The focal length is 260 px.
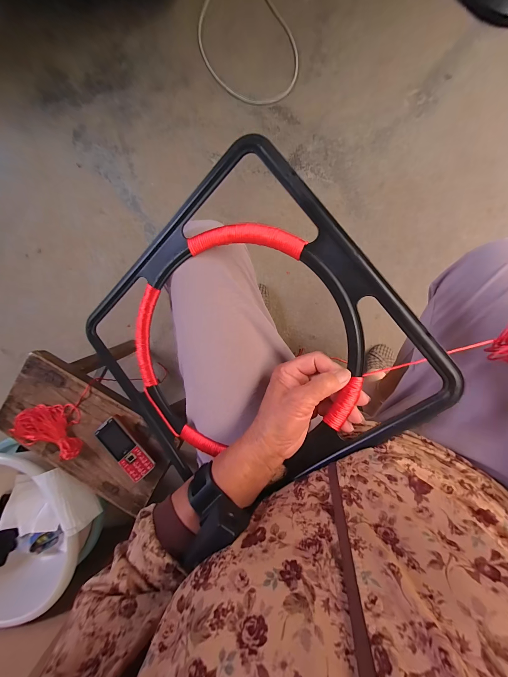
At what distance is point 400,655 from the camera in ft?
0.442

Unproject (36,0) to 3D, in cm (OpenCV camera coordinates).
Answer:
(-71.0, -110.4, 84.0)

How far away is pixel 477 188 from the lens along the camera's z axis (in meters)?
0.768

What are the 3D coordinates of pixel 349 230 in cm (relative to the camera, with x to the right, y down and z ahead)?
(30.8, -34.9, 83.0)

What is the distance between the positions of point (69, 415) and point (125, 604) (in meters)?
0.415

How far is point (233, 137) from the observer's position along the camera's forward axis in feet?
2.642

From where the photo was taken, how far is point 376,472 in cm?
24.0

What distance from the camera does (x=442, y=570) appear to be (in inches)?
6.39

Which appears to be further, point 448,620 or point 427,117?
point 427,117

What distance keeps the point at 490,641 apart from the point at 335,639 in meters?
0.077

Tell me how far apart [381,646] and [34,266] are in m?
1.316

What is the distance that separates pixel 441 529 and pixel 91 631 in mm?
296

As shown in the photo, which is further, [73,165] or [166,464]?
[73,165]

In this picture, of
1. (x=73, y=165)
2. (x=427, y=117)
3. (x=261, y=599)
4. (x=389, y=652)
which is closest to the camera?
(x=389, y=652)

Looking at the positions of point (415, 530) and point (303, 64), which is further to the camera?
point (303, 64)

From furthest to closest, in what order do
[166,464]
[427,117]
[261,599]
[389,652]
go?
[427,117]
[166,464]
[261,599]
[389,652]

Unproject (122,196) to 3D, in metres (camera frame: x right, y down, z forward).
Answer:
(-0.448, -0.486, 0.878)

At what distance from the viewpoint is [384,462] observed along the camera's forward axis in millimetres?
243

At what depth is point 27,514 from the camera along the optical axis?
687 mm

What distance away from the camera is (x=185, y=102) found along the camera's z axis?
83.6cm

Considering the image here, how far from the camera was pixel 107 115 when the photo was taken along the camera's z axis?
35.66 inches

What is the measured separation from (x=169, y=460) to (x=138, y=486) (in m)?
0.081

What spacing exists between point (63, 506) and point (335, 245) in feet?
2.472
